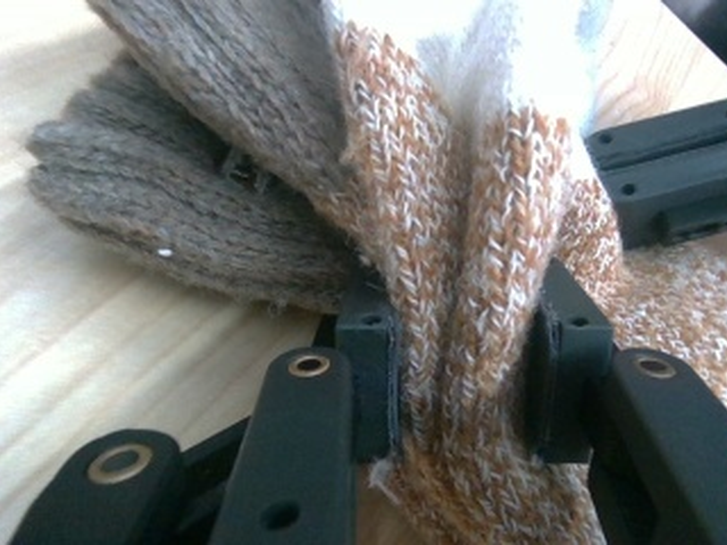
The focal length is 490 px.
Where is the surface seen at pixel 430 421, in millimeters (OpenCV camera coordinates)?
(11, 25, 81)

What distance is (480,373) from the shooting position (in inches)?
2.97

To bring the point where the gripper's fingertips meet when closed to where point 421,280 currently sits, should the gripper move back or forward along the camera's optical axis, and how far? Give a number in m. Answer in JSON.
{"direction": "back", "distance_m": 0.035}

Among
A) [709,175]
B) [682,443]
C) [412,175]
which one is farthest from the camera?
[709,175]

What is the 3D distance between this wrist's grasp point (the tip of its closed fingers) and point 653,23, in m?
0.250

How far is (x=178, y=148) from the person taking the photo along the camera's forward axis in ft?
0.303

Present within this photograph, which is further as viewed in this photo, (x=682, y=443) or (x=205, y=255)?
(x=205, y=255)

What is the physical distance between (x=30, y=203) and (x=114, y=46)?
0.050m

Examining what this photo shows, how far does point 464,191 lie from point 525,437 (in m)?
0.042

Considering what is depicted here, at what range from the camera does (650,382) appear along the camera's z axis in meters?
0.064

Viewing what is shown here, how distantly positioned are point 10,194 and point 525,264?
0.105 metres

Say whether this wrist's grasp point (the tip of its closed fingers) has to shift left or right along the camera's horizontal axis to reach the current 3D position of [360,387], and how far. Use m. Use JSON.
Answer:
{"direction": "left", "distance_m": 0.020}

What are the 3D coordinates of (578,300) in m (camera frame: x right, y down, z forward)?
(0.035, 0.005, 0.077)

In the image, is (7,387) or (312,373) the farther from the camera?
(7,387)

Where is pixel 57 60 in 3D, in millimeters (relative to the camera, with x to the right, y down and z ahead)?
(-74, -51, 126)

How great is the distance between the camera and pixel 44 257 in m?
0.105

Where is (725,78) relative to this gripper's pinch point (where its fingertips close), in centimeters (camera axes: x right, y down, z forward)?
(18.9, -12.0, 15.2)

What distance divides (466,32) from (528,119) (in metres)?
0.021

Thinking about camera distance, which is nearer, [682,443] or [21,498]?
[682,443]

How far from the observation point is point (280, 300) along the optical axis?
106 mm

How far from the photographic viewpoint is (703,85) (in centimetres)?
24.9

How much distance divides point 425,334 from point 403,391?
11 mm

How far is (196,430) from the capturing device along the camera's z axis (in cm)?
10.1

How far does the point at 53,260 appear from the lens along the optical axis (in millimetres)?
106

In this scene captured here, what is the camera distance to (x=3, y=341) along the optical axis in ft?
0.318

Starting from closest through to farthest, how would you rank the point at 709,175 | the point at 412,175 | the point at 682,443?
the point at 682,443 < the point at 412,175 < the point at 709,175
